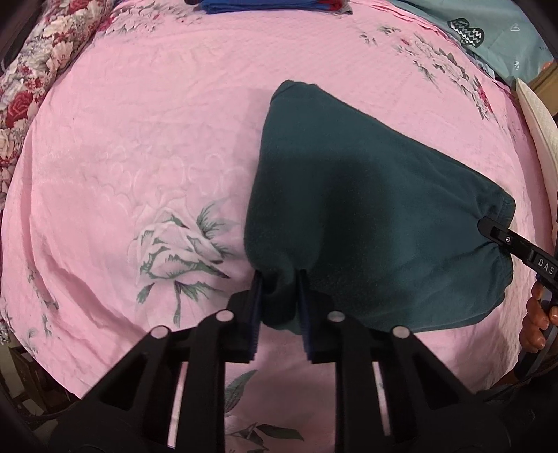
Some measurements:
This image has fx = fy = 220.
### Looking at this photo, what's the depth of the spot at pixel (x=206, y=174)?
The distance between the lens and the spot at pixel (x=206, y=174) is 14.1 cm.

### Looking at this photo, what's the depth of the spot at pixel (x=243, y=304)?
The distance between the lens and the spot at pixel (x=243, y=304) is 8.9 cm.

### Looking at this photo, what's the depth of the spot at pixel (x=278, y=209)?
The distance between the lens and the spot at pixel (x=278, y=209) is 12.1 cm.

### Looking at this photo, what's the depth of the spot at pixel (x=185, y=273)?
The distance between the lens and the spot at pixel (x=185, y=273) is 12.1 cm.

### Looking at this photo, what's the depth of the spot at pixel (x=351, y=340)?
The distance between the lens and the spot at pixel (x=351, y=340) is 6.2 cm.

